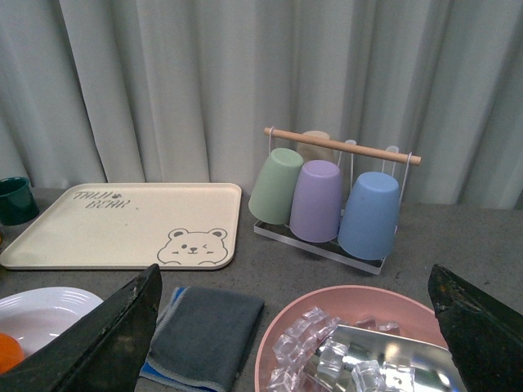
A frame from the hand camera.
Suppose the image is mirrored across its horizontal midline. Is the orange at (13, 347) then right or left of centre? left
Reading the photo left to right like a line of English text, do you come to the orange at (13, 347) before or after the photo's centre? before
